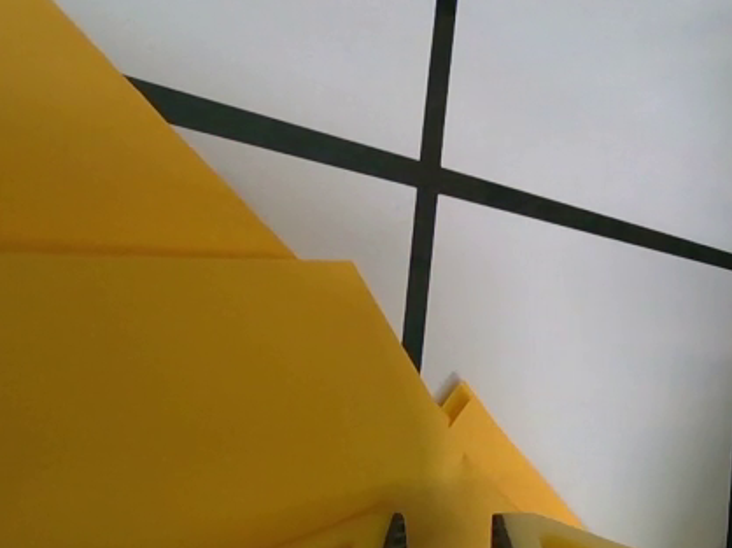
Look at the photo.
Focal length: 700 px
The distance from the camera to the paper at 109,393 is 2.8 in.
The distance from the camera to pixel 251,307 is 3.1 in.
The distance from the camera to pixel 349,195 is 3.7 in.
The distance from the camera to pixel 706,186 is 5.7 in.
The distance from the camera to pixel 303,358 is 3.3 in.
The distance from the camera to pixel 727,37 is 5.9 in.
